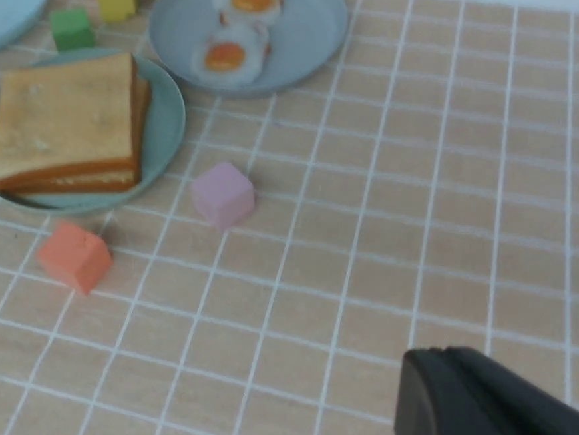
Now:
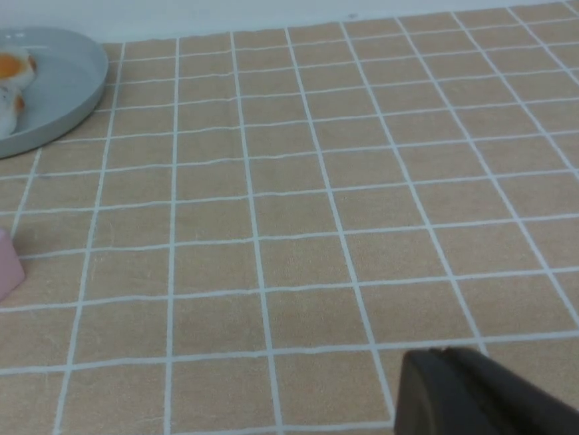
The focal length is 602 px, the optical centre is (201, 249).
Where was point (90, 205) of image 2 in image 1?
[306, 159]
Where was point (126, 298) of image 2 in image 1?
[322, 245]
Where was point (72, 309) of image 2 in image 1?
[283, 243]
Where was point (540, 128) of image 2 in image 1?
out of view
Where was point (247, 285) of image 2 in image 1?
[411, 259]
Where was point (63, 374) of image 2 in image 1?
[272, 288]
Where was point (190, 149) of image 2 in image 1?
[395, 125]
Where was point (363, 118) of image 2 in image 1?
[553, 133]
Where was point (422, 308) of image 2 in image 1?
[534, 316]
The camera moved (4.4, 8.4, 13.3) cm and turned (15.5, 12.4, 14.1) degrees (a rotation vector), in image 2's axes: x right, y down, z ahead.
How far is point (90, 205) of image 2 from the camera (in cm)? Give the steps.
In image 1: (306, 159)
Lens distortion: small
With the camera's turn undone = (306, 159) rotated by (-15.5, -12.4, -14.1) degrees = (170, 315)
Shift in y = 315 - 205 = 110 px
Pixels from centre = 315 - 249 = 66 px
Depth = (focal length * move down - pixels from centre * move ahead) / shift = (602 * 8.4 - 66 * 13.3) / 110 = (5056.8 - 877.8) / 110 = 4179 / 110 = 38.0 cm
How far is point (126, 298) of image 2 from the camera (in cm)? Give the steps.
In image 1: (322, 245)
Lens distortion: small
With the camera's turn undone = (322, 245) rotated by (-15.5, -12.4, -14.1) degrees = (208, 395)
Shift in y = 395 - 298 = 97 px
Pixels from centre = 395 - 249 = 146 px
Depth = (focal length * move down - pixels from centre * move ahead) / shift = (602 * 8.4 - 146 * 13.3) / 97 = (5056.8 - 1941.8) / 97 = 3115 / 97 = 32.1 cm
